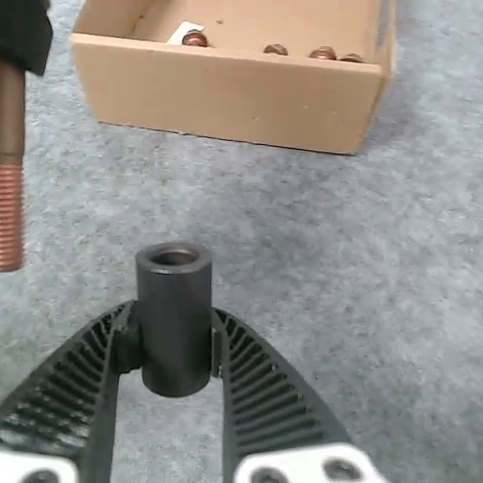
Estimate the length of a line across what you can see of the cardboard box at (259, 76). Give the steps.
Physical size ≈ 18.9 cm
Endpoints: (79, 76), (390, 76)
Apparent size = 390 - 79 = 311 px
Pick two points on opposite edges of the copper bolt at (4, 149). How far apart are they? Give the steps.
Physical size ≈ 5.2 cm
Endpoints: (4, 61), (4, 271)
Apparent size = 271 - 61 = 210 px
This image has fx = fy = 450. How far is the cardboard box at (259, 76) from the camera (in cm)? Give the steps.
Depth = focal length × physical size / apparent size = 450 × 18.9 / 311 = 27.3 cm
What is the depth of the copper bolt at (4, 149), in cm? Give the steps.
Depth = focal length × physical size / apparent size = 450 × 5.2 / 210 = 11.1 cm
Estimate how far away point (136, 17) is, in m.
0.378
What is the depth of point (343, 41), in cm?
35.6
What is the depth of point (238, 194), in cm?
28.9
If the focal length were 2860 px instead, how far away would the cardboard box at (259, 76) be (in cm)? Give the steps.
Depth = focal length × physical size / apparent size = 2860 × 18.9 / 311 = 173.8 cm
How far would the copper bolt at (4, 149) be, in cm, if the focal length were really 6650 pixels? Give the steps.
Depth = focal length × physical size / apparent size = 6650 × 5.2 / 210 = 164.7 cm
